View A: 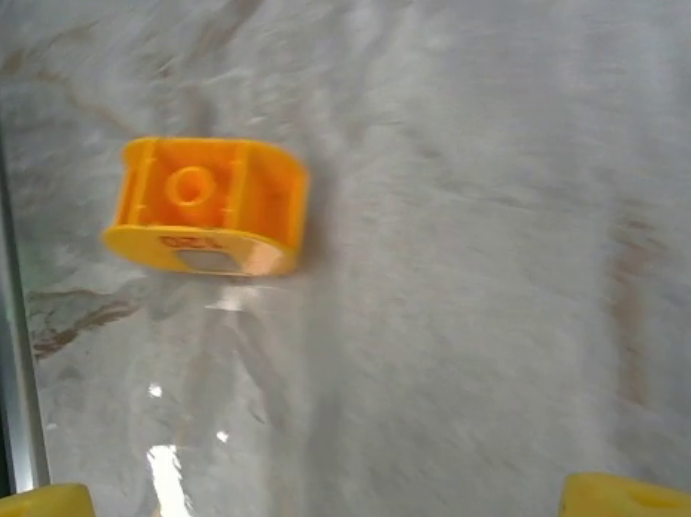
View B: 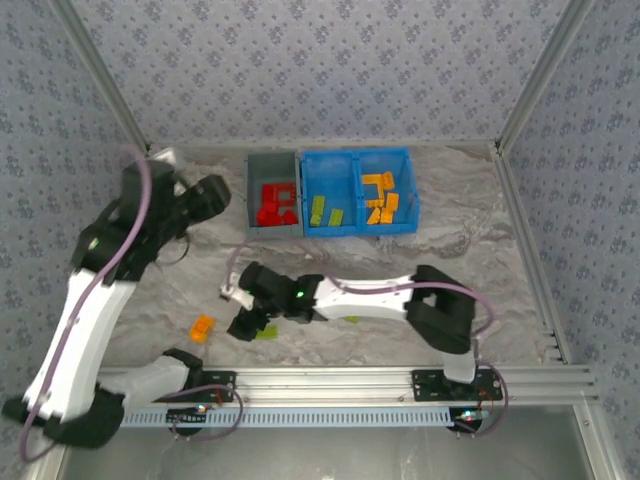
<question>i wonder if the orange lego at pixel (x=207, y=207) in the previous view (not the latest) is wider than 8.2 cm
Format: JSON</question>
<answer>{"answer": false}</answer>
